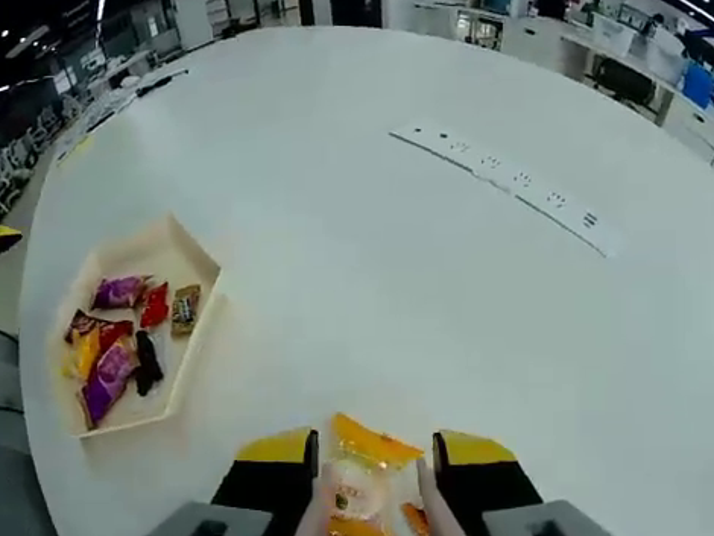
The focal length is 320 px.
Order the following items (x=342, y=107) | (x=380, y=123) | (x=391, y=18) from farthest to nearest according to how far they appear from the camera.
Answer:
1. (x=391, y=18)
2. (x=342, y=107)
3. (x=380, y=123)

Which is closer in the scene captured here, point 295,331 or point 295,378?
point 295,378

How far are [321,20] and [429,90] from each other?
3.012 metres

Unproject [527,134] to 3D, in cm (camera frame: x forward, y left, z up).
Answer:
(37.3, -23.1, 19.1)

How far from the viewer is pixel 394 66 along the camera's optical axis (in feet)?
1.891

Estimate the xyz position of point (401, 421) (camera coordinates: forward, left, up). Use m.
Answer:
(0.177, -0.026, -0.092)

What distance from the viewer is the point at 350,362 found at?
0.204 metres

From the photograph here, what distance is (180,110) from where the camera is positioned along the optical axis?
580 mm

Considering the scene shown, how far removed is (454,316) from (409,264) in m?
0.056

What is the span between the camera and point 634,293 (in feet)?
0.682

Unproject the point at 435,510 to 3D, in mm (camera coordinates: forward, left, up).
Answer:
(64, -19, -63)

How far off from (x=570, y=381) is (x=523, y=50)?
88.13 inches

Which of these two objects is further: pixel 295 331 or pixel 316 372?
pixel 295 331

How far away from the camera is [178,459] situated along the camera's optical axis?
0.167 m

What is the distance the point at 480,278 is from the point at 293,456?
0.198m

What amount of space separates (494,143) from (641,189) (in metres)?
0.224

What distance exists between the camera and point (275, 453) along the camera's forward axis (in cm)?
8.1

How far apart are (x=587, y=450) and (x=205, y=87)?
0.948 meters

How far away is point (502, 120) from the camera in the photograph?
15.63 inches

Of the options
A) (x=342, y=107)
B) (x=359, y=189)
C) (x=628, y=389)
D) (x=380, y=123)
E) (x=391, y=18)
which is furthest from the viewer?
(x=391, y=18)

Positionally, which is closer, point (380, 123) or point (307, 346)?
point (307, 346)

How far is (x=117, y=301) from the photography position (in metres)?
0.237

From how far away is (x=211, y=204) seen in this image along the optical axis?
32.8 cm
